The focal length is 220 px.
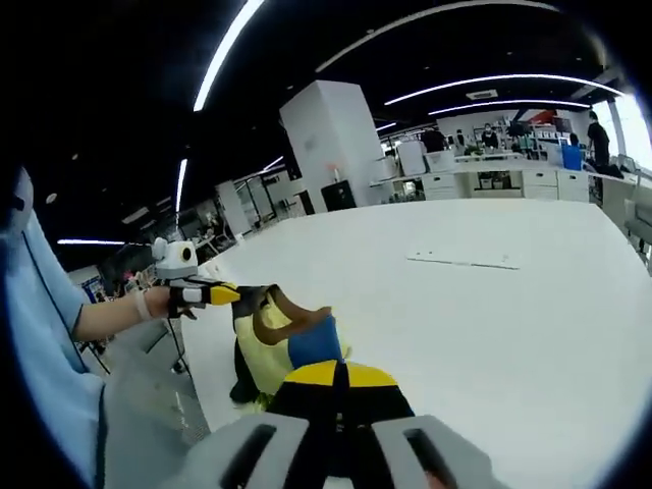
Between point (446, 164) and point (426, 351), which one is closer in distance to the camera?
point (426, 351)

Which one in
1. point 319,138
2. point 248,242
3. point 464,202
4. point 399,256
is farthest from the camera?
point 319,138

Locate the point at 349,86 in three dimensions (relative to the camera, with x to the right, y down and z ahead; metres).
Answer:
(0.214, -2.806, 2.637)

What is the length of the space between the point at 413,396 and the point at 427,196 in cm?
234.6

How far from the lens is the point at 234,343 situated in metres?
0.404

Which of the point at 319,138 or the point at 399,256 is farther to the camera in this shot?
the point at 319,138

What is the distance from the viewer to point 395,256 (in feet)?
1.878

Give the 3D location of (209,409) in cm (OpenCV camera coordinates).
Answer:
(-21.5, 25.3, 25.0)

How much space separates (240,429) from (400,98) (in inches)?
217.39

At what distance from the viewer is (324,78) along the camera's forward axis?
241.9 cm

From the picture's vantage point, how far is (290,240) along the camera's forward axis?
1.113 metres

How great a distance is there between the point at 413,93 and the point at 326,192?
11.318 ft

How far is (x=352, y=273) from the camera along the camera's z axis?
56.2cm

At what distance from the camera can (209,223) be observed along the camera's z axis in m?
5.088

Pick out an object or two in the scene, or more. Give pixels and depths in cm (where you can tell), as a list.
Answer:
- strip [464, 259]: 43.8 cm
- garment [290, 344]
- white column [331, 143]: 264.0 cm

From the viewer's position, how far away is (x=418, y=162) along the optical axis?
2144 mm

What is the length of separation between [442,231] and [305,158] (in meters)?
2.950

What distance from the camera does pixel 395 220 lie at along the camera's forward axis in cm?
87.3
